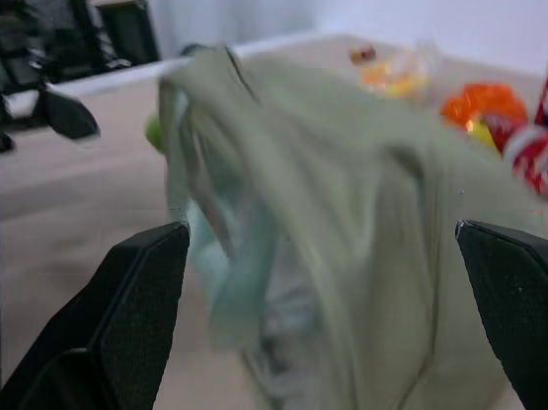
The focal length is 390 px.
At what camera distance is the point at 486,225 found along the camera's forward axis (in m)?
0.094

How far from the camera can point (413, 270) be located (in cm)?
12.4

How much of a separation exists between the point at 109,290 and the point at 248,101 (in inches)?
4.80

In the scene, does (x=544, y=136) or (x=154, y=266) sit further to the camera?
(x=544, y=136)

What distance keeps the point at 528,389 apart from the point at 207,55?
0.193 metres

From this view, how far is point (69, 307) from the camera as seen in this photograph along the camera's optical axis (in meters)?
0.066

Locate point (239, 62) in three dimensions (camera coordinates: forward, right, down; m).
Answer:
(0.203, -0.018, -0.075)

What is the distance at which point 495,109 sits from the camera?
425 millimetres

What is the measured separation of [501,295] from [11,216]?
17.57 inches

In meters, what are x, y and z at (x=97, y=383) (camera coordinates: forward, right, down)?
(0.060, -0.027, 0.027)

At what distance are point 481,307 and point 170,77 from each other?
17.9 centimetres

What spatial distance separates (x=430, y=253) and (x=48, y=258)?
32.8cm

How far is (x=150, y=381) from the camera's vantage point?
2.96 inches

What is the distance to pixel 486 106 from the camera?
0.429 metres

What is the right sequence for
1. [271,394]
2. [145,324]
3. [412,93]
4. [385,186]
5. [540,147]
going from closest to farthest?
1. [145,324]
2. [385,186]
3. [271,394]
4. [540,147]
5. [412,93]

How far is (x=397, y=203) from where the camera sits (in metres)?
0.123

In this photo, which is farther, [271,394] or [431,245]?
[271,394]

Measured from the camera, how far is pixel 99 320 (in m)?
0.061

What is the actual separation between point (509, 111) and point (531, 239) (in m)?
0.420

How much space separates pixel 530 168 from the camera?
32.7 centimetres

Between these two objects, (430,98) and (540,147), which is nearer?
(540,147)

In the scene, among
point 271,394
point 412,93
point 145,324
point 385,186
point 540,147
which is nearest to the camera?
point 145,324

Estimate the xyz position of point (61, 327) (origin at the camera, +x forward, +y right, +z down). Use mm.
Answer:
(62, -33, 19)
